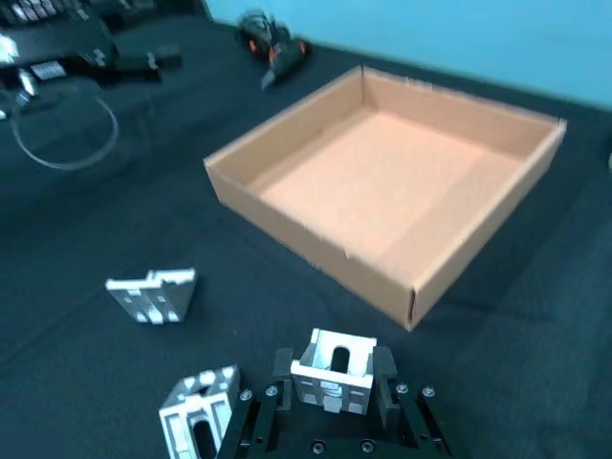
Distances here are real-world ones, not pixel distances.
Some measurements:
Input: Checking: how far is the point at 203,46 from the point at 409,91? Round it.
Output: 41 centimeters.
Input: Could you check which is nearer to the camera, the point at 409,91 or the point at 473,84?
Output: The point at 409,91.
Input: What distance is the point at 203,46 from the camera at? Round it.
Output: 62 centimeters.
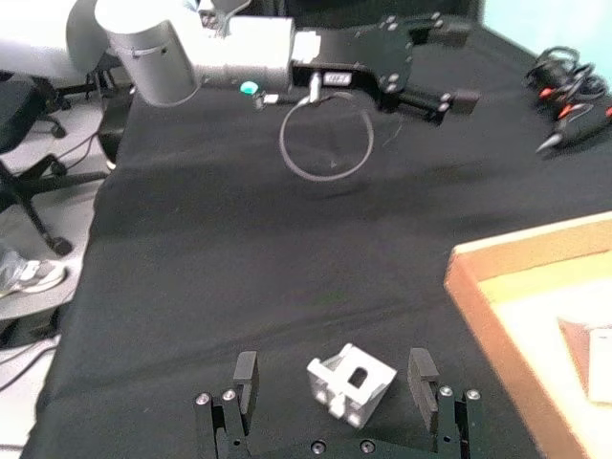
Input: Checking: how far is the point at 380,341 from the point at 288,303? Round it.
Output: 7 centimeters.
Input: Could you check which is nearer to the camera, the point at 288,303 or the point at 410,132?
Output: The point at 288,303.
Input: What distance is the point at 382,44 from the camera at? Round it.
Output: 30 centimeters.
